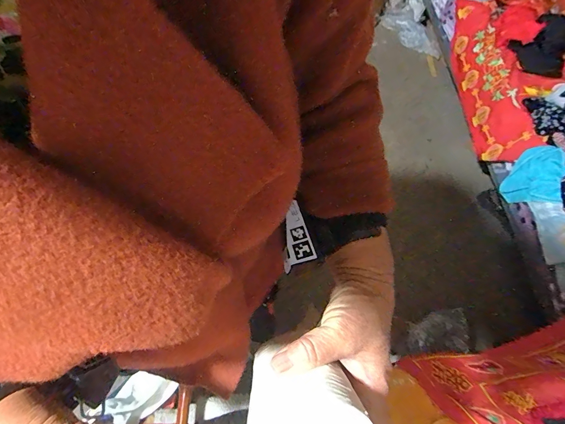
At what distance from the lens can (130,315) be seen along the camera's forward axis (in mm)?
140

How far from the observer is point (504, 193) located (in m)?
1.199

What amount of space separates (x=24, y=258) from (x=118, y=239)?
0.031 metres

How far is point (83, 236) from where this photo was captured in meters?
0.115

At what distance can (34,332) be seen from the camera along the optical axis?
0.127 metres

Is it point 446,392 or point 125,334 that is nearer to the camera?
point 125,334

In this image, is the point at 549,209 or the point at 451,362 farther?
the point at 549,209

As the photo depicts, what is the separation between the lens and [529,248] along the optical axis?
1.144 metres

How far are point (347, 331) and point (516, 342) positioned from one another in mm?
805

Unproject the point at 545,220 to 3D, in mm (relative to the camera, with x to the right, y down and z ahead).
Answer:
(793, 27, 1071)

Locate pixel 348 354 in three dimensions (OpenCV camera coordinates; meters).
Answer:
(0.045, 0.100, 0.236)

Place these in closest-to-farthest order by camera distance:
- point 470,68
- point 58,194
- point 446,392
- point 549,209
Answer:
point 58,194
point 446,392
point 549,209
point 470,68

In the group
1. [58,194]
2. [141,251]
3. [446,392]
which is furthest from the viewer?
[446,392]

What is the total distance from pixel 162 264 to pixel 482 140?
4.722ft

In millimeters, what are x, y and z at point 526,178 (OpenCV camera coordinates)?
(779, -109, 1130)

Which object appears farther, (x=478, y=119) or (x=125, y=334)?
(x=478, y=119)

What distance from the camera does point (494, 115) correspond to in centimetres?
125.1

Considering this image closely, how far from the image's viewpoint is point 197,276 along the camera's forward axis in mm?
154

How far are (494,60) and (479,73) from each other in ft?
0.188

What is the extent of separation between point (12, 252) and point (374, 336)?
0.226m

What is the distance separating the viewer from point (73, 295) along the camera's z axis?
12.4 centimetres

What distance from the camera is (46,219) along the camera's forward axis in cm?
10.6

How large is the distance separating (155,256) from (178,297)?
0.093 ft
